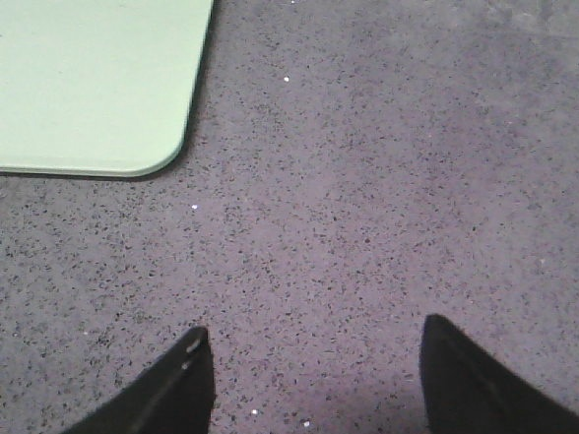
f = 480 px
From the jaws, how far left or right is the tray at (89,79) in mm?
Left: 180 mm

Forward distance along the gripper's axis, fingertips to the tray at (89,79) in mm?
Roughly 301 mm

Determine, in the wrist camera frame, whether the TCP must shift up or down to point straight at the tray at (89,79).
Up

